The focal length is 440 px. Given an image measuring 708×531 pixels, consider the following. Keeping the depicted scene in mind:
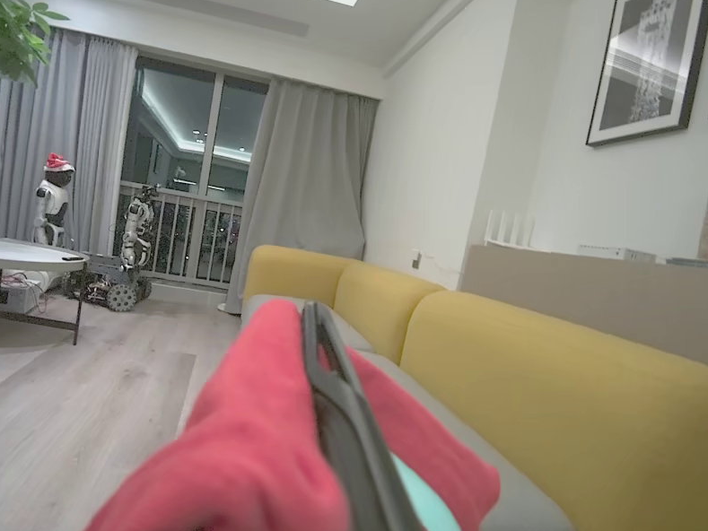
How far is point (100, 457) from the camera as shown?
4.368 feet

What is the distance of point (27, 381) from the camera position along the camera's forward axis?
1.695m

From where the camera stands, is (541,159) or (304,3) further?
(304,3)

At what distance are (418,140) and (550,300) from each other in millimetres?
1678

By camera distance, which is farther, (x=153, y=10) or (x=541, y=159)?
(x=153, y=10)

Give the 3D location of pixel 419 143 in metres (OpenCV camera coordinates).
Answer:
(0.418, -0.784, 2.948)

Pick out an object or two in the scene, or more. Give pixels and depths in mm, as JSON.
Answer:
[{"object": "framed pictures", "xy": [651, 40], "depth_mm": 1757}]

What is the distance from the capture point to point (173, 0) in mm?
3295

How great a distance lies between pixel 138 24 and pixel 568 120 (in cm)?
320.5

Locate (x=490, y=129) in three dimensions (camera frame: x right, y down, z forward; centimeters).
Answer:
(63.3, -63.8, 217.9)

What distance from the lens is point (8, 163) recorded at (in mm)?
2903

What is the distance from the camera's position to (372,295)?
2.333 meters

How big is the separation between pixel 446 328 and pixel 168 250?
9.476 feet

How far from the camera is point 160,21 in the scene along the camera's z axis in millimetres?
3363

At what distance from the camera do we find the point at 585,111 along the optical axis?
201.5 centimetres

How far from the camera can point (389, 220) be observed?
124.55 inches

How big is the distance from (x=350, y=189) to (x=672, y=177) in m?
2.407

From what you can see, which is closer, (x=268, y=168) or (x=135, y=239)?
(x=135, y=239)
